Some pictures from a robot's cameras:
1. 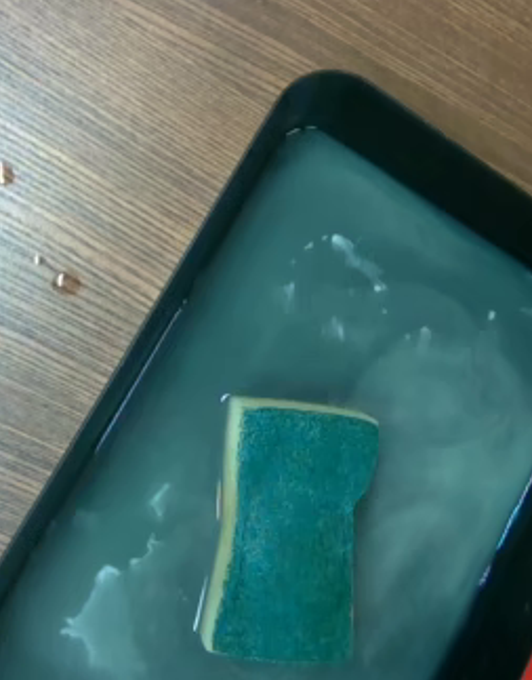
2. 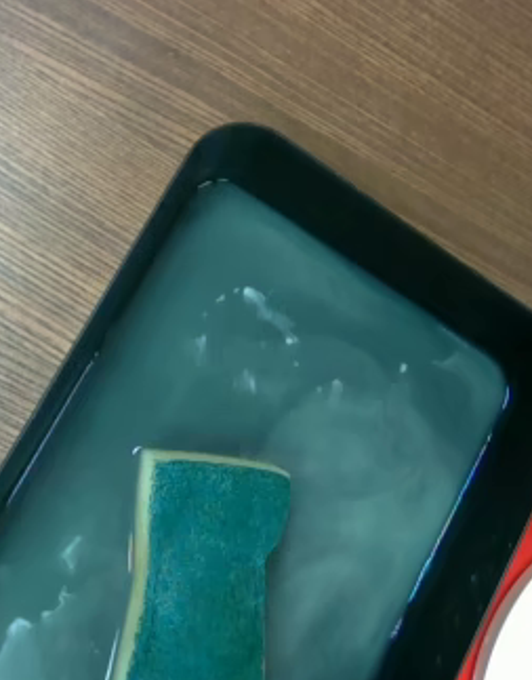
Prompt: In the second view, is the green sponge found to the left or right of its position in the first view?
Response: Left

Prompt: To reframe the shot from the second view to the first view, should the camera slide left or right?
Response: Left

